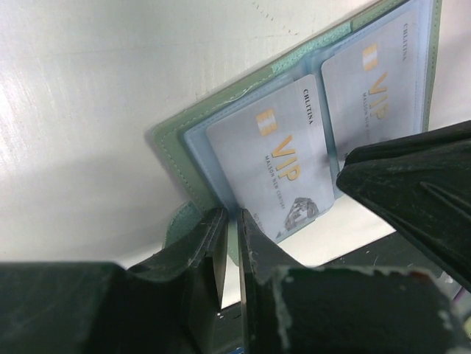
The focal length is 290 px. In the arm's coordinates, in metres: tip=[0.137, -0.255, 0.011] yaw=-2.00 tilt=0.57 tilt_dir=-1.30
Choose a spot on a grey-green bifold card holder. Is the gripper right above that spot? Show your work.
Grey-green bifold card holder: at (262, 147)
Spot straight below the gripper: (229, 211)
Error right in the picture ~ 0.015 m
Error up in the picture ~ 0.034 m
Picture right, in the arm's axes = (cos(yaw), sin(yaw)) = (cos(-2.00), sin(-2.00)) = (-0.416, -0.909)
Picture up, in the arm's axes = (-sin(yaw), cos(yaw)) = (0.909, -0.416)
Move = error right * picture right + error up * picture up = 0.015 * (-0.416, -0.909) + 0.034 * (0.909, -0.416) = (0.025, -0.028) m
New position = tip + move = (0.137, -0.255) + (0.025, -0.028) = (0.162, -0.283) m
Distance to move = sqrt(0.025**2 + (-0.028)**2) = 0.038 m
Lined up (within 0.02 m)? 0.038 >= 0.02, so no
